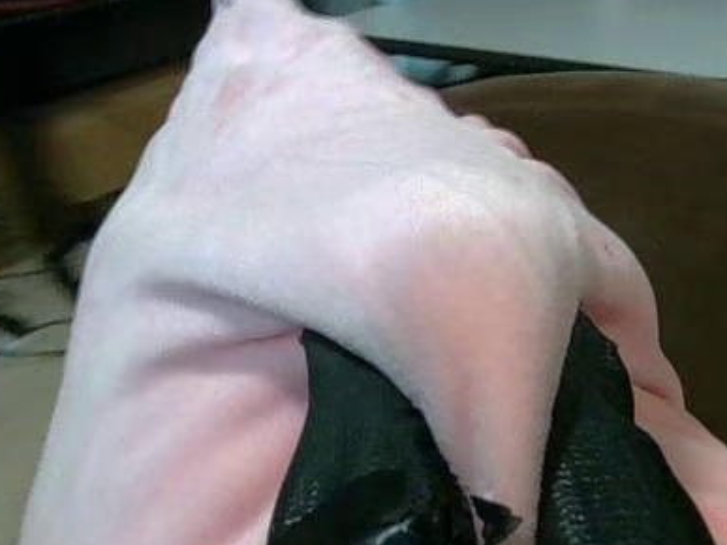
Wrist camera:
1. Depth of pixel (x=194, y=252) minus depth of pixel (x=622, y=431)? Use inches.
2.0 inches
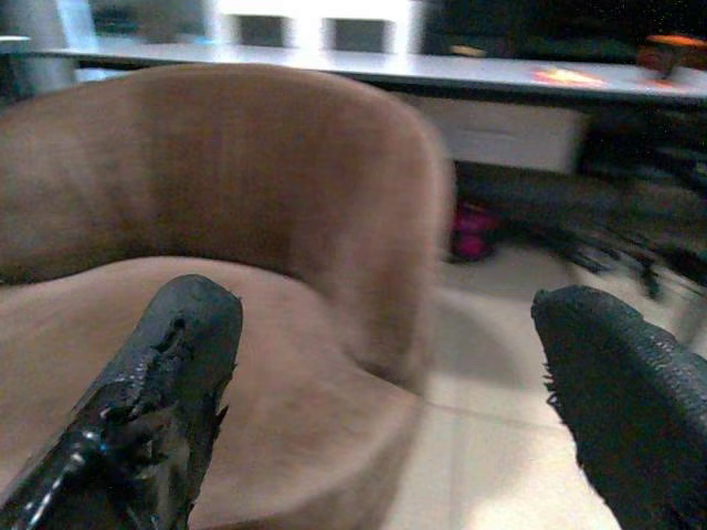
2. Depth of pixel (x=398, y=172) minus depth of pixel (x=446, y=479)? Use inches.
-11.2 inches
